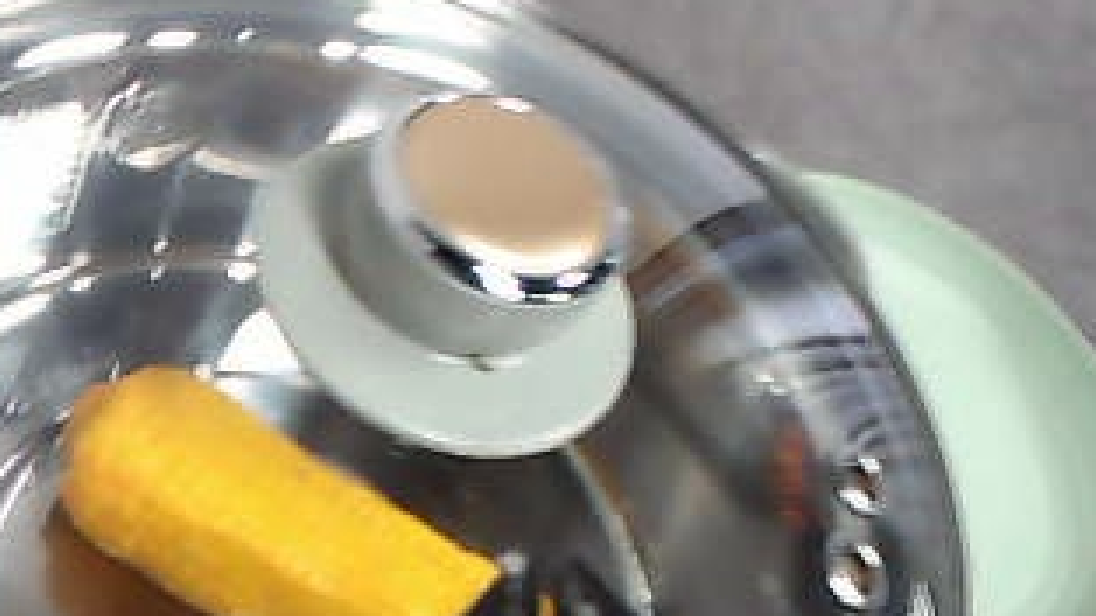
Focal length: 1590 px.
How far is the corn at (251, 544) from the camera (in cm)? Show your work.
Physical size ≈ 3.9 cm
Opposite edges: (210, 609), (309, 453)
Size in the image = sqrt((309 - 210)^2 + (609 - 453)^2) = 185 px
Distance from the camera = focal length * physical size / size in the image = 1590 * 3.9 / 185 = 33.5 cm
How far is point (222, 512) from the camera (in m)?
0.331
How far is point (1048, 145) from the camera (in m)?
0.714
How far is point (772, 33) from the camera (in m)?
0.679
